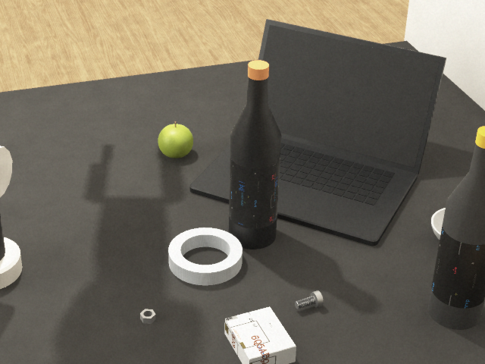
Need depth of the bolt located at (311, 300) from the camera. Answer in a sentence.

The bolt located at (311, 300) sits about 1.34 m away.

Distance between the laptop located at (341, 129) and pixel (154, 202) please
Tell me briefly.

About 0.37 m, straight-line.

I'm wondering how far the box located at (260, 338) is from the bottle located at (255, 165). Tell me briefly.

Straight line: 0.27 m.

If I drew a straight line from pixel (433, 228) to the bolt located at (311, 300), how long would it be? Tell me briefly.

Somewhere around 0.25 m.

Pixel (296, 92) to pixel (318, 68), how far? Tell me briefly.

Straight line: 0.06 m.

Measure how far pixel (244, 53) and pixel (322, 181) are from each other. Tell me briefly.

2.57 m or so.

